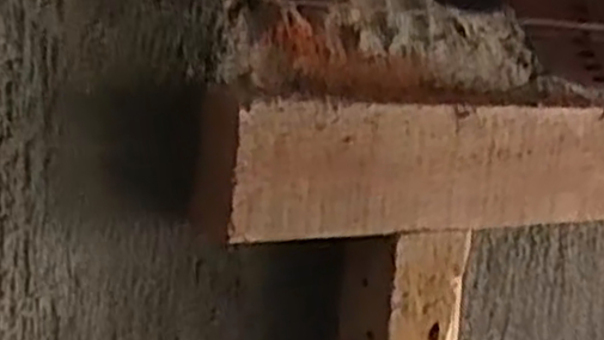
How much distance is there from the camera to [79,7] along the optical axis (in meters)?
0.336

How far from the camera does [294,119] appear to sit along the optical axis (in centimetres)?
34.9

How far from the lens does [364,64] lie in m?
0.406

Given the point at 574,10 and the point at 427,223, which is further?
the point at 427,223

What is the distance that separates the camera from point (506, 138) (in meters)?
0.407

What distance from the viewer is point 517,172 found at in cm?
41.3

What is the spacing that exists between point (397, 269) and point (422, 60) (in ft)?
0.338

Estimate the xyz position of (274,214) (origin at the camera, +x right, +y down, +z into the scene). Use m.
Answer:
(-0.011, 0.018, 0.353)

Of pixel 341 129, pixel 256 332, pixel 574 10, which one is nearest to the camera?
pixel 574 10

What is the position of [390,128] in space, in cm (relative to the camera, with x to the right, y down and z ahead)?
(3.7, -1.7, 37.2)

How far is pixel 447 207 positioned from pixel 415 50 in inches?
3.07

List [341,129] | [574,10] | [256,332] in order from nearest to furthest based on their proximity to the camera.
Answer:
[574,10]
[341,129]
[256,332]

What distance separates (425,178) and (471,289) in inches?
4.16

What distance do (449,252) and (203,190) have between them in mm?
113

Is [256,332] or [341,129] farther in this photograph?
[256,332]

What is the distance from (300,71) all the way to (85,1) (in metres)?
0.098

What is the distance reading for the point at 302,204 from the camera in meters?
0.358

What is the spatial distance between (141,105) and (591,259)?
28.6cm

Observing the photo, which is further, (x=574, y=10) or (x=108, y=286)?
(x=108, y=286)

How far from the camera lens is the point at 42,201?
344 millimetres

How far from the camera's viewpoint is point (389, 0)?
0.428 meters

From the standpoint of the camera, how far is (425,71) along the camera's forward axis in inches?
16.70

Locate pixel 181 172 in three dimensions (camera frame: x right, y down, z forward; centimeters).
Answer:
(-5.0, 0.1, 36.8)
